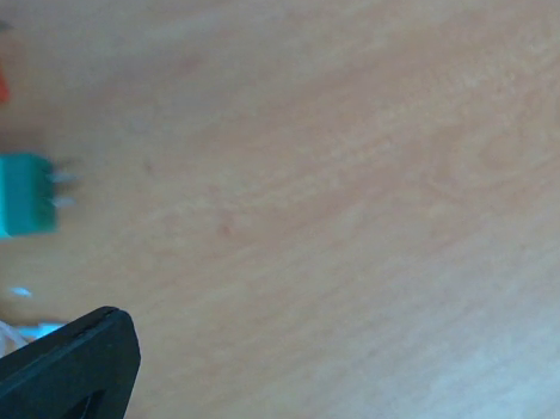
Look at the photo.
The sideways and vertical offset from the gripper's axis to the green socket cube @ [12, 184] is 16.9 centimetres to the left and 3.4 centimetres down.
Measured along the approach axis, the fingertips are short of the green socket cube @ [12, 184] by 12.9 centimetres.
